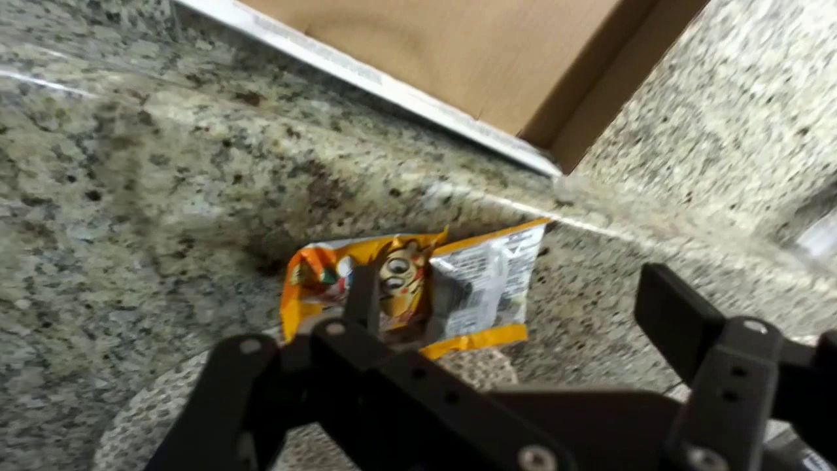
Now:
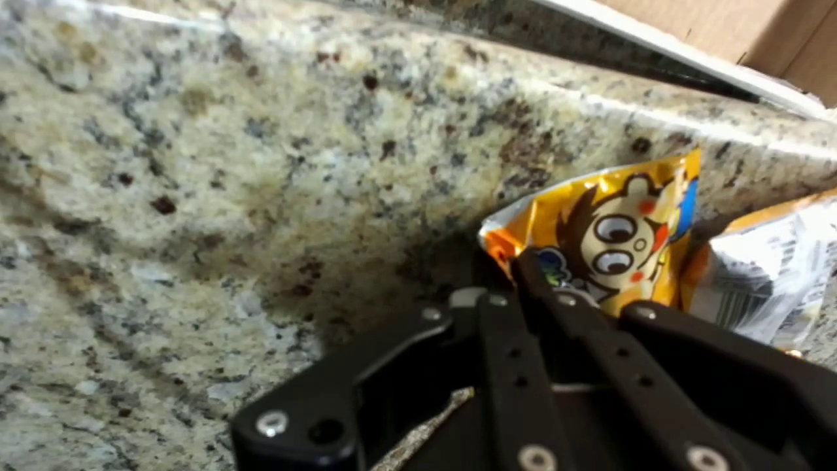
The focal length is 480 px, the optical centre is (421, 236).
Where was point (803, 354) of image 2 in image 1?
[531, 332]
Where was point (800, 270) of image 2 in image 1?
[490, 275]
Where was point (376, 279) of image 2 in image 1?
[229, 253]
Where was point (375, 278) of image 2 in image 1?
[228, 252]
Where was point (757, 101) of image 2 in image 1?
[524, 162]
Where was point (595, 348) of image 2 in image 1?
on the gripper
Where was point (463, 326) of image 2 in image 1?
on the gripper
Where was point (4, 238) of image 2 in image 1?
out of view
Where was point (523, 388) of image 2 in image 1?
on the gripper
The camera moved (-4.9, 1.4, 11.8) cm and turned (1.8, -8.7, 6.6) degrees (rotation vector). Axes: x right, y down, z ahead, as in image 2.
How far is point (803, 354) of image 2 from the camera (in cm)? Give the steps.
Match in image 1: (531, 332)
Lens distortion: small
With the camera's turn undone = (531, 332) rotated by (-1.8, 8.7, -6.6) degrees = (624, 335)
Shift in x = 624 - 803 = -179 px
Pixels from centre = 624 - 421 = 203 px
Depth = (focal length * move right - pixels from centre * move ahead) / shift = (480 * (-4.9) - 203 * 11.8) / (-179) = (-2352 - 2395.4) / (-179) = -4747.4 / (-179) = 26.5 cm
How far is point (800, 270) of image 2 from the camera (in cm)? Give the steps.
Match in image 1: (490, 275)
Lens distortion: small
With the camera's turn undone = (490, 275) rotated by (-1.8, 8.7, -6.6) degrees = (572, 279)
Shift in x = 572 - 800 = -228 px
Pixels from centre = 572 - 421 = 151 px
Depth = (focal length * move right - pixels from centre * move ahead) / shift = (480 * (-4.9) - 151 * 11.8) / (-228) = (-2352 - 1781.8) / (-228) = -4133.8 / (-228) = 18.1 cm
